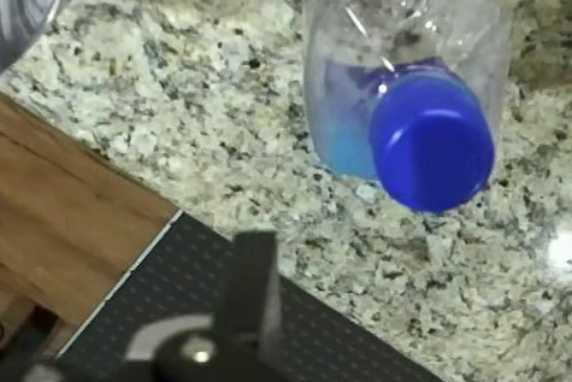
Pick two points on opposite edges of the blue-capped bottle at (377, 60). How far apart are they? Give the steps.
True size: about 6.4 cm
Endpoints: (306, 60), (508, 60)
Size in the image = 508 - 306 = 202 px
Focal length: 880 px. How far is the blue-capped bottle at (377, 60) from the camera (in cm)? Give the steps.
Distance from the camera = focal length * true size / size in the image = 880 * 6.4 / 202 = 27.9 cm
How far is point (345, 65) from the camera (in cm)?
25.4
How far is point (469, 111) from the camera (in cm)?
21.5
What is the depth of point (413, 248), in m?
0.441
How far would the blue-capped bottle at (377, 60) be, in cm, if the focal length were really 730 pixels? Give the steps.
Distance from the camera = focal length * true size / size in the image = 730 * 6.4 / 202 = 23.1 cm
